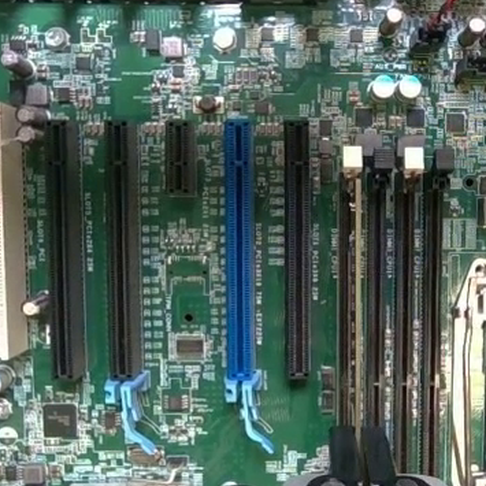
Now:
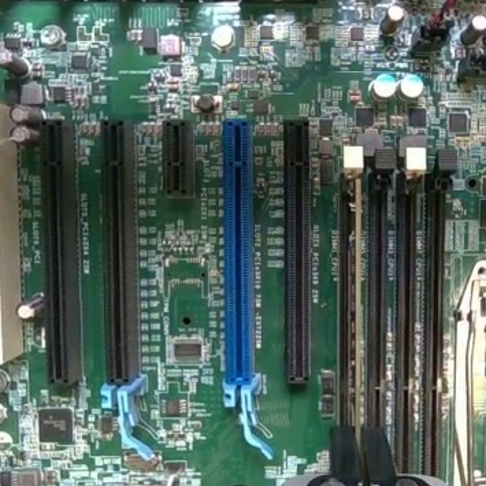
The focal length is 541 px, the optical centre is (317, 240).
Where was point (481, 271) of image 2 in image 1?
[478, 269]
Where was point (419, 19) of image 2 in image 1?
[417, 21]
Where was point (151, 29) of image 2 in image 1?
[154, 31]
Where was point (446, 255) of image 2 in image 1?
[444, 253]
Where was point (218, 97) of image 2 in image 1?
[219, 98]
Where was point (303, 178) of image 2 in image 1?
[303, 178]
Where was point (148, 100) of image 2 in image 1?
[151, 101]
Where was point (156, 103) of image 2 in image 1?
[159, 103]
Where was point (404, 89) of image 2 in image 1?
[403, 90]
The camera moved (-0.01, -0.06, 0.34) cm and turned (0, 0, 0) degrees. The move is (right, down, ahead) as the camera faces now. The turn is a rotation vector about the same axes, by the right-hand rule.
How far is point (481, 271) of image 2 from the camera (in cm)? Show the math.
Same point in image 1: (478, 269)
Lens distortion: small
Without the rotation = (478, 269) rotated by (0, 0, 0) degrees = (478, 269)
Parallax in x = 478 - 481 = -3 px, too small to triangulate
Depth by eye ~ 19.7 cm
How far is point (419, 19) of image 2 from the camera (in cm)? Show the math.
Same point in image 1: (417, 21)
Lens distortion: small
Without the rotation = (417, 21) rotated by (0, 0, 0) degrees = (417, 21)
Parallax in x = 417 - 419 = -2 px, too small to triangulate
Depth by eye ~ 19.1 cm
